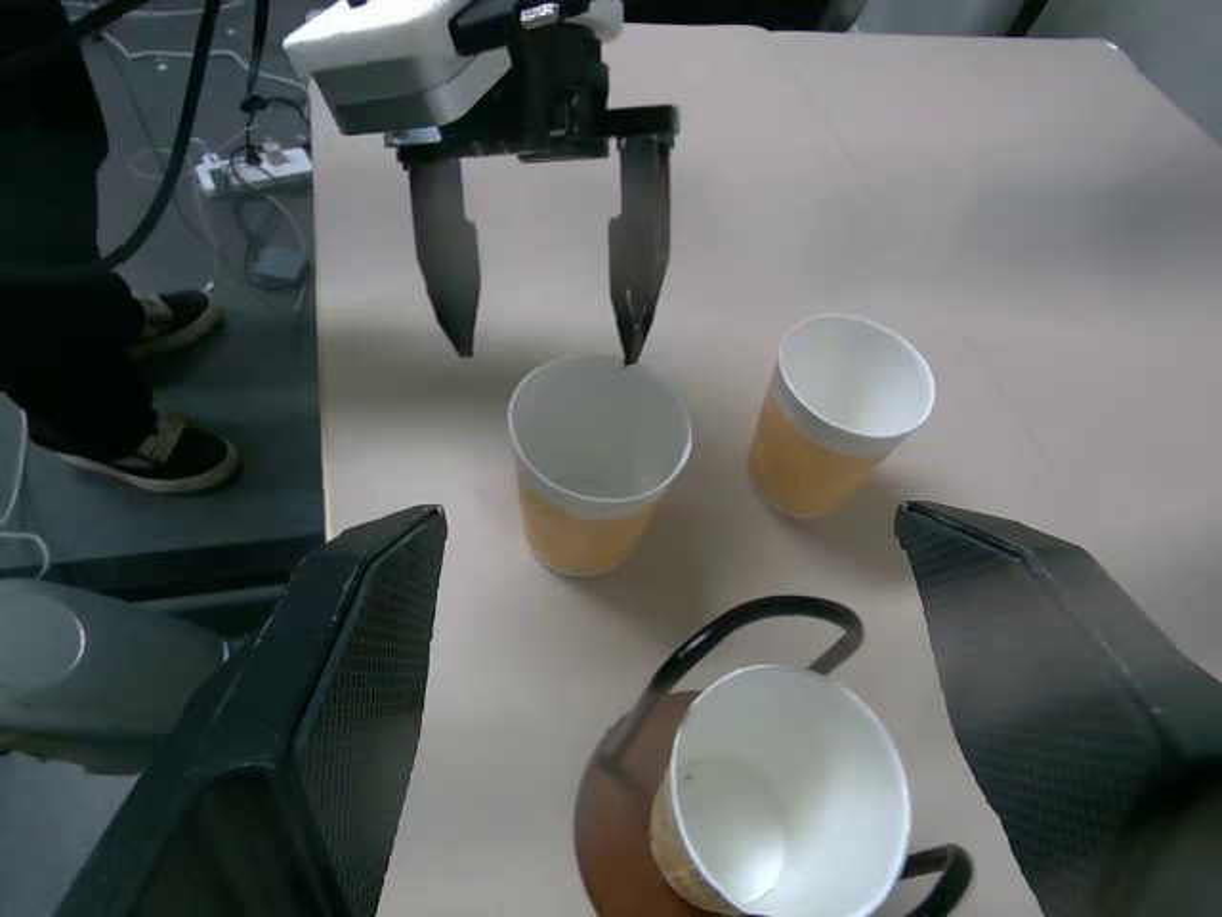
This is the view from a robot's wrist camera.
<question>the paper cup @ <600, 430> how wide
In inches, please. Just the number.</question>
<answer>2.6</answer>
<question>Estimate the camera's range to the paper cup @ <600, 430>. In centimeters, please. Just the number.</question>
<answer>34.0</answer>
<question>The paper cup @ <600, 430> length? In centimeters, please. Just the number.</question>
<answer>9.7</answer>
